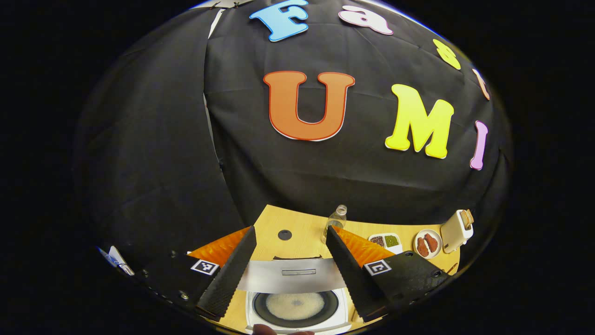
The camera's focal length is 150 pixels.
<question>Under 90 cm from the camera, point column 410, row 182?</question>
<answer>yep</answer>
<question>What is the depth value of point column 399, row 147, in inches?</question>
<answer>17.5 in or so.</answer>
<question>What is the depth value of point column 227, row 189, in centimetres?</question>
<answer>Approximately 66.2 cm.</answer>
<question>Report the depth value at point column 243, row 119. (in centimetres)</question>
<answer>Roughly 51.2 cm.</answer>
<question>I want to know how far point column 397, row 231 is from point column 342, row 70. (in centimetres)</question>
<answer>It comes to 71.7 cm.</answer>
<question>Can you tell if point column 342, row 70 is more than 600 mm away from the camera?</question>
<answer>nope</answer>
